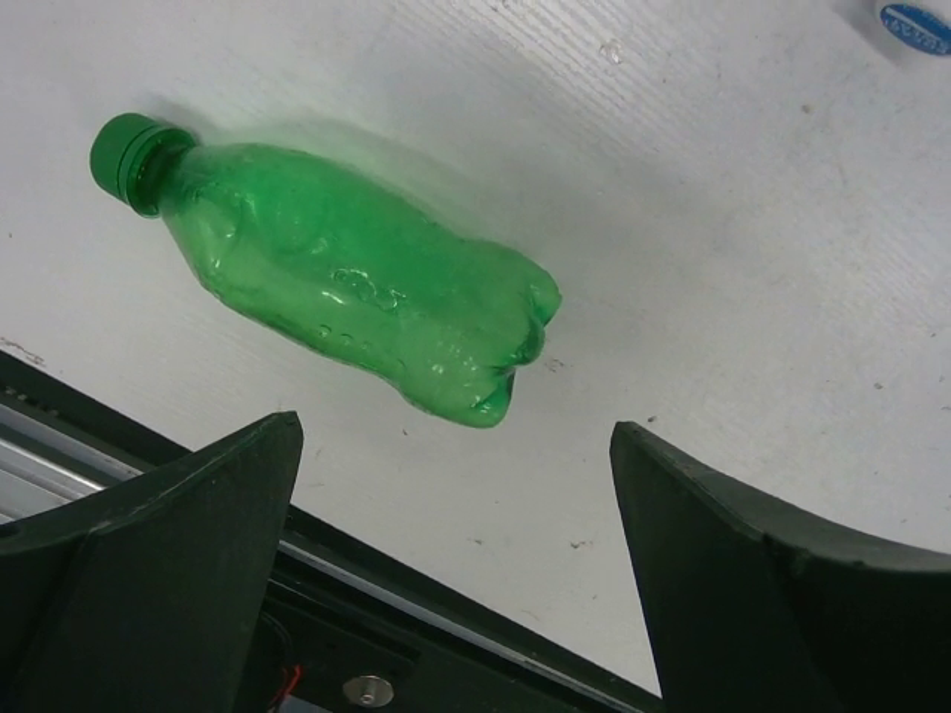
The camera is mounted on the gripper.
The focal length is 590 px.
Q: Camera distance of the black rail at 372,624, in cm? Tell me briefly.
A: The black rail at 372,624 sits 32.7 centimeters from the camera.
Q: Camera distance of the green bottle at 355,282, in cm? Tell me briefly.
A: The green bottle at 355,282 sits 17.0 centimeters from the camera.
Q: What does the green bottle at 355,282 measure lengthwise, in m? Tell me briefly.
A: The span of the green bottle at 355,282 along its longest direction is 0.158 meters.
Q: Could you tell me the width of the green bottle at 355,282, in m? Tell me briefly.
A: To grasp the green bottle at 355,282, the gripper must open about 0.056 meters.
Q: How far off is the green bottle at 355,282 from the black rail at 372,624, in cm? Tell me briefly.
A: The black rail at 372,624 and the green bottle at 355,282 are 23.2 centimeters apart.
